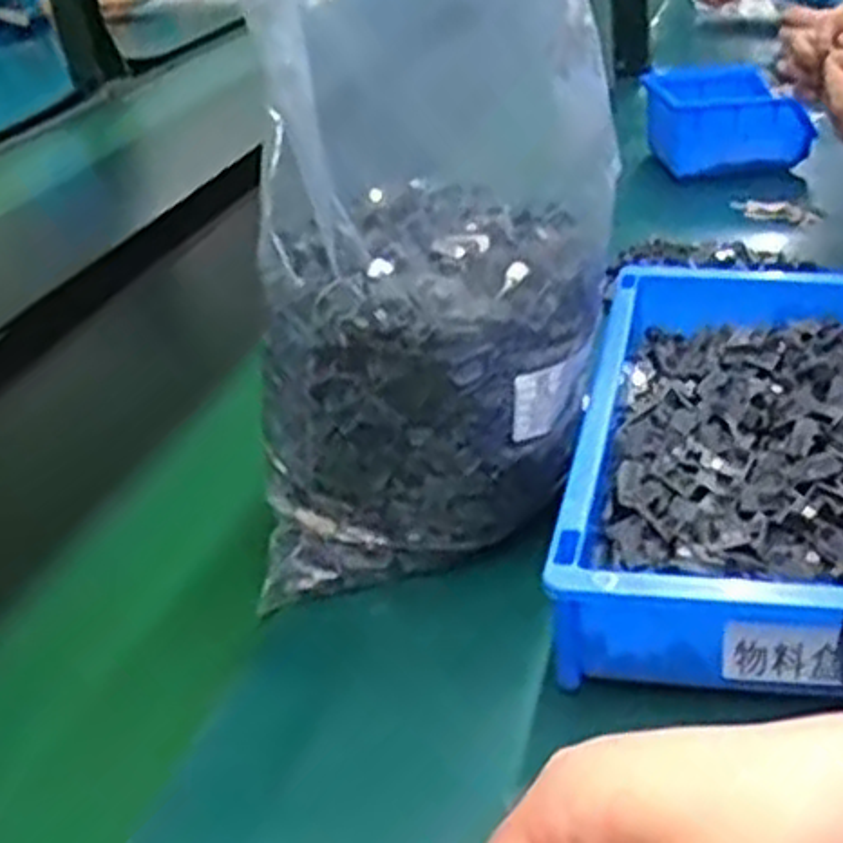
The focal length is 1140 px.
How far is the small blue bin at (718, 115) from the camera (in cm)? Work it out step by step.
Opposite edges: (646, 130), (817, 130)
Actual span ≈ 15.7 cm
Span in the image = 817 - 646 = 171 px
Distance from the camera = focal length · actual span / span in the image = 1140 · 15.7 / 171 = 104.7 cm
